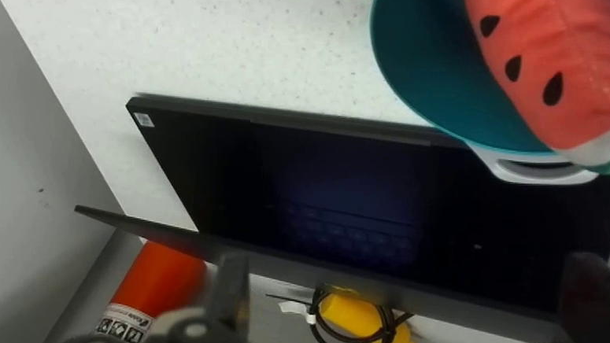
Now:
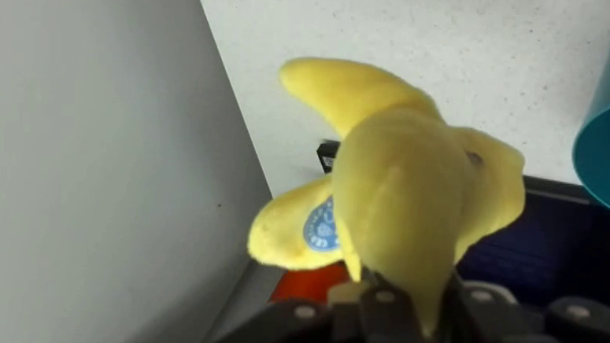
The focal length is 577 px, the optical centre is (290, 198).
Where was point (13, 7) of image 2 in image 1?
out of view
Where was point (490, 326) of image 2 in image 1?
on the gripper
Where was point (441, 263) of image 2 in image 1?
on the gripper
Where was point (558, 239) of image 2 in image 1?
[406, 196]
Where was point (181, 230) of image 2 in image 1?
out of view
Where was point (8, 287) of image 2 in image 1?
out of view
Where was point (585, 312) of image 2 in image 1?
on the gripper
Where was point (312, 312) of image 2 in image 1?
on the gripper
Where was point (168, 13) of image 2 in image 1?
out of view
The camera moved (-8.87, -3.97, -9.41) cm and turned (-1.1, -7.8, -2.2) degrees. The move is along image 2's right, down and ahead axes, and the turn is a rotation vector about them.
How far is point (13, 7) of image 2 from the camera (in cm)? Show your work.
Match in image 1: out of view, so can't triangulate
Depth by eye: about 43.9 cm
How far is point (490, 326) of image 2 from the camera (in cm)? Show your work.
Match in image 1: it moves with the camera, so can't triangulate
Depth by eye: about 11.5 cm
